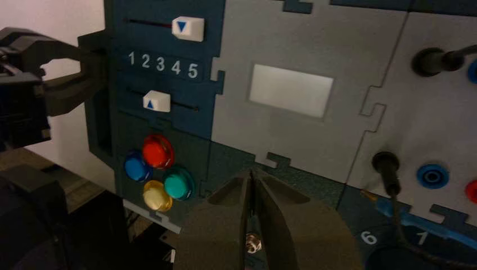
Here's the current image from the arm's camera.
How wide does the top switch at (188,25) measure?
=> 1.3 cm
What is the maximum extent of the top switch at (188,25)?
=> 2.0 cm
